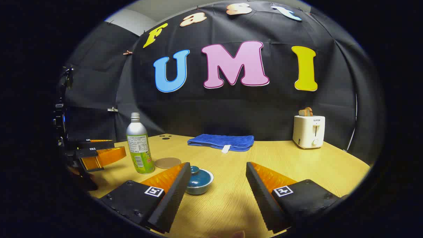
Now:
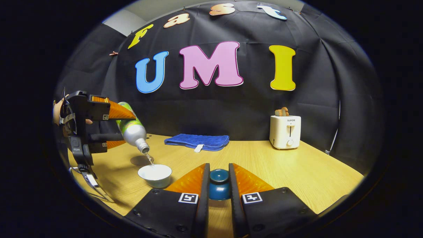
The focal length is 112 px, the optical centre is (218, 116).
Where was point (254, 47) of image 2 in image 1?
[276, 47]
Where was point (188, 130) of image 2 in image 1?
[212, 130]
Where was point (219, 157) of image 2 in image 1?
[249, 158]
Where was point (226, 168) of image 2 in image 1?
hidden
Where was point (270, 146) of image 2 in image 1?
[295, 146]
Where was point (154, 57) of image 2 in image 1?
[174, 56]
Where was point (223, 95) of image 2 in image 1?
[247, 95]
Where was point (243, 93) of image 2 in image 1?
[268, 93]
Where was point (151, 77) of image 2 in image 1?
[172, 76]
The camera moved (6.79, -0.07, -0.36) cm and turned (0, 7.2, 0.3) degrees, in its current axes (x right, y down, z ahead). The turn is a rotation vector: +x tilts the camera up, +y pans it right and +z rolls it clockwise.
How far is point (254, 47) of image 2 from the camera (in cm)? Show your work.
In image 1: (276, 47)
Lens distortion: too large to triangulate
Depth by eye ≈ 50.0 cm
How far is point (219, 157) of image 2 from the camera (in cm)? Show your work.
In image 1: (249, 158)
Lens distortion: too large to triangulate
Depth by eye ≈ 42.2 cm
